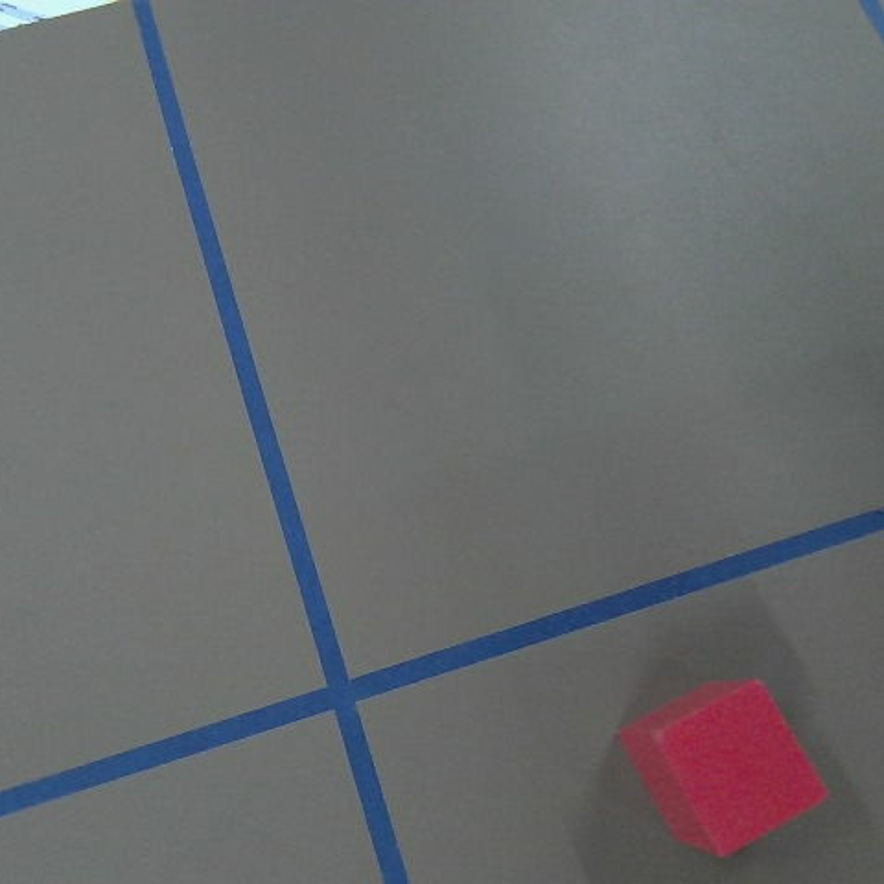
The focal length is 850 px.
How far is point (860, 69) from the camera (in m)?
0.475
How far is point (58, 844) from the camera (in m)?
0.368
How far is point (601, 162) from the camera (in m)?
0.460
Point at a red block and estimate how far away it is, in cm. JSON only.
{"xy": [726, 768], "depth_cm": 32.9}
